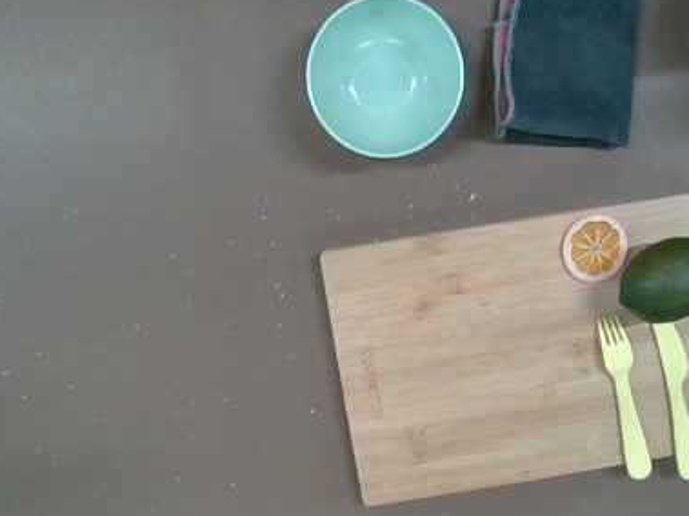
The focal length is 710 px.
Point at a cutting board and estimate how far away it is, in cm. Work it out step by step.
Position in the image: (475, 386)
Opposite edges: (508, 222), (547, 476)
Size in pixels = sqrt((547 - 508)**2 + (476 - 222)**2) = 257 px
Real size ~ 23.6 cm
Distance = focal length * real size / size in pixels = 710 * 23.6 / 257 = 65.2 cm
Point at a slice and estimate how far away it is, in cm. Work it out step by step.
Position in the image: (593, 249)
Opposite edges: (593, 215), (593, 282)
Size in pixels = 282 - 215 = 67 px
Real size ~ 5.7 cm
Distance = focal length * real size / size in pixels = 710 * 5.7 / 67 = 60.4 cm
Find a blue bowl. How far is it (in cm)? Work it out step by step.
Position in the image: (382, 71)
Opposite edges: (306, 75), (462, 75)
Size in pixels = 462 - 306 = 156 px
Real size ~ 12.0 cm
Distance = focal length * real size / size in pixels = 710 * 12.0 / 156 = 54.6 cm
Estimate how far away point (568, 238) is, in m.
0.598
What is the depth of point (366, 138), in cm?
56.6
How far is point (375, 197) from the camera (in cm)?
60.3
